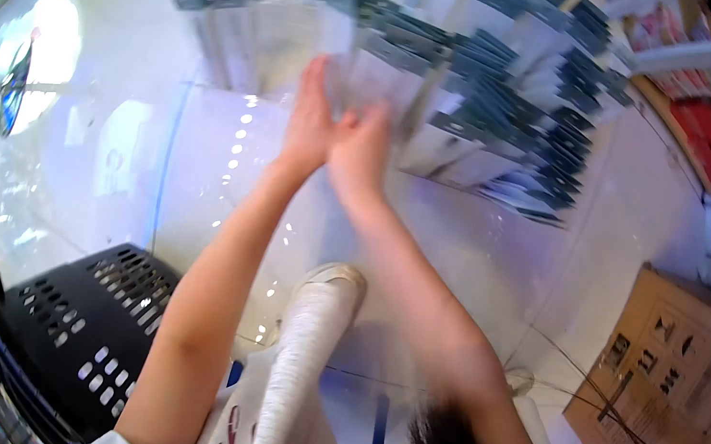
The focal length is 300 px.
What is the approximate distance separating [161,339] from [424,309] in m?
0.225

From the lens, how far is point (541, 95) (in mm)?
286

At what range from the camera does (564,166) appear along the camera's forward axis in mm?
267

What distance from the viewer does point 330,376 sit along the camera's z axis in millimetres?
559

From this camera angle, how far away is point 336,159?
0.912 ft

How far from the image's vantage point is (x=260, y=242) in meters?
0.269

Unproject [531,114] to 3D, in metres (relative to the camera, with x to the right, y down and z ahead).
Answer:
(0.189, -0.123, 0.268)

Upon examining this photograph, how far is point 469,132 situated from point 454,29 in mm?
109

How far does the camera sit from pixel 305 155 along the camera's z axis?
0.300 metres

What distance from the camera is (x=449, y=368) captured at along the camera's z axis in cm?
21.3

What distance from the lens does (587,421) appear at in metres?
0.461

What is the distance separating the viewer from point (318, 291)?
0.908 ft

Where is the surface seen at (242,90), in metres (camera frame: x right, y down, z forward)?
(-0.175, -0.202, 0.398)

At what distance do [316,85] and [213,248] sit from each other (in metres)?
0.204

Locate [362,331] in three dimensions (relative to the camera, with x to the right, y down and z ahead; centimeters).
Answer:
(1.0, 20.1, 52.2)
